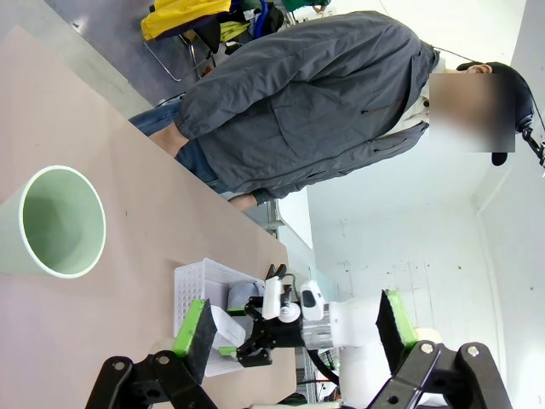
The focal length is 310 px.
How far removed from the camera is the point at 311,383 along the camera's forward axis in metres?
1.785

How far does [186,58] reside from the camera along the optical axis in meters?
2.335

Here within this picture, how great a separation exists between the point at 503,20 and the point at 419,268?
2.695m

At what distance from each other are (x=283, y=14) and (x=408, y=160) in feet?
6.347

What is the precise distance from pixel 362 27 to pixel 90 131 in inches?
21.51

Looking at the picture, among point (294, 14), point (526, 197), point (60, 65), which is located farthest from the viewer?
point (294, 14)

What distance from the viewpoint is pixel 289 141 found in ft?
2.322

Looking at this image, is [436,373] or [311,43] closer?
[436,373]

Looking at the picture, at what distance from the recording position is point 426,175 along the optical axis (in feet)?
9.801

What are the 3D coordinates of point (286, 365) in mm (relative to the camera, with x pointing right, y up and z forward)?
(48, -553, 1001)

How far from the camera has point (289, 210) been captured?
1.513m

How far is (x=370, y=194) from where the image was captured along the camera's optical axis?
335.2 cm

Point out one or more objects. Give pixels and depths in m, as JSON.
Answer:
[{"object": "cup", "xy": [60, 221], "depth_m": 0.250}, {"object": "basket", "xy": [200, 289], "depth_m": 0.521}]

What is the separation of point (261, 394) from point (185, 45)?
2607 millimetres

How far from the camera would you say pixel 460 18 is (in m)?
1.843

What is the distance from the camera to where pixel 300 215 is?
1667 millimetres

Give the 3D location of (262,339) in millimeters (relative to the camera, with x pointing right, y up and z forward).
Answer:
(-19, -240, 534)

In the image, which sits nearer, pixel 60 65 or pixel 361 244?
pixel 60 65
